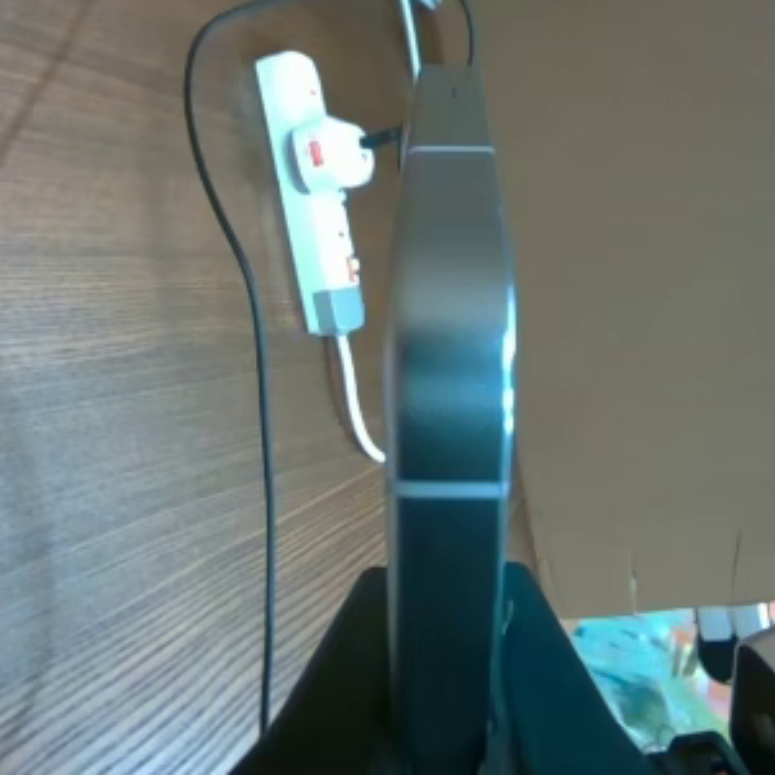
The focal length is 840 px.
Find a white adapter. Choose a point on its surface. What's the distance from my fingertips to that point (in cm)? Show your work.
Where the fingertips would meet: at (437, 610), depth: about 9.5 cm
White adapter: at (322, 157), depth: about 56.3 cm
Ahead = object depth - fingertip depth = 56.3 - 9.5 = 46.8 cm
Right of the fingertips: about -8.3 cm
Down from the fingertips: about -14.0 cm
Distance = sqrt(ahead^2 + right^2 + down^2) = sqrt(46.8^2 + (-8.3)^2 + (-14.0)^2) = 49.5 cm
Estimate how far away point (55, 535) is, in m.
0.366
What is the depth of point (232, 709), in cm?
45.5
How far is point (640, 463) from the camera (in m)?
0.959
